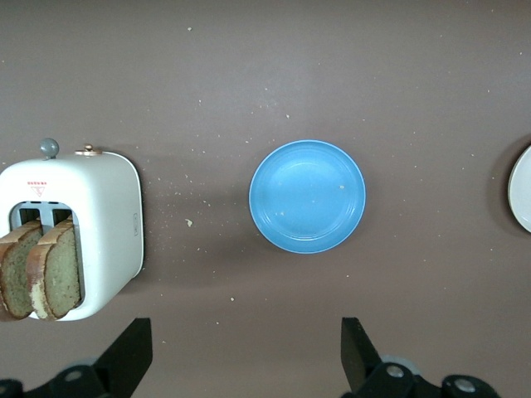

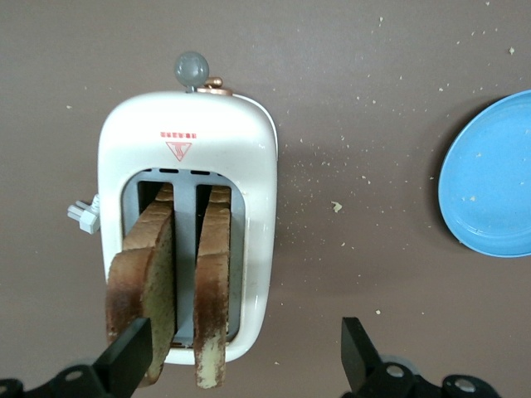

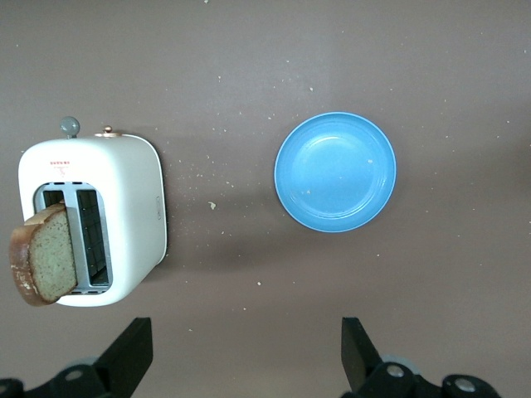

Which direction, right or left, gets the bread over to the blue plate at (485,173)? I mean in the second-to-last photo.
right
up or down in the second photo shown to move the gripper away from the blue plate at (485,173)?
down
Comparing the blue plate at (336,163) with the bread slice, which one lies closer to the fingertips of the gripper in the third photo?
the bread slice
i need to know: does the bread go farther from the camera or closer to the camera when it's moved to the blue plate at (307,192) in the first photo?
farther
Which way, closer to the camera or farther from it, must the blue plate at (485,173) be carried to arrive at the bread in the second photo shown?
closer
